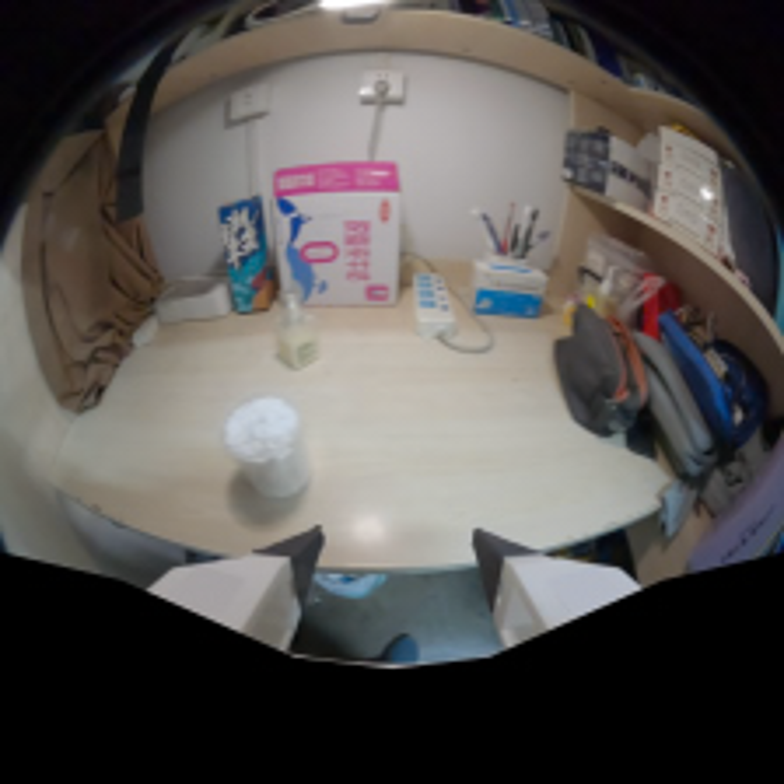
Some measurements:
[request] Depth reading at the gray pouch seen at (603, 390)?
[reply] ~32.5 cm
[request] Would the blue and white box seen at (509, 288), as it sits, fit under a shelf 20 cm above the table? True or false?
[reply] True
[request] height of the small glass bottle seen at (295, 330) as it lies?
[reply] ~10.7 cm
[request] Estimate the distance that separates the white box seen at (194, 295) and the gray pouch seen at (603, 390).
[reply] ~73.9 cm
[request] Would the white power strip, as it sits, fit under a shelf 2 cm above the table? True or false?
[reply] False
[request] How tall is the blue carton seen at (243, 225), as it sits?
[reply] ~21.9 cm
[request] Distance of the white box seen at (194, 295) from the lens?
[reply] ~51.7 cm
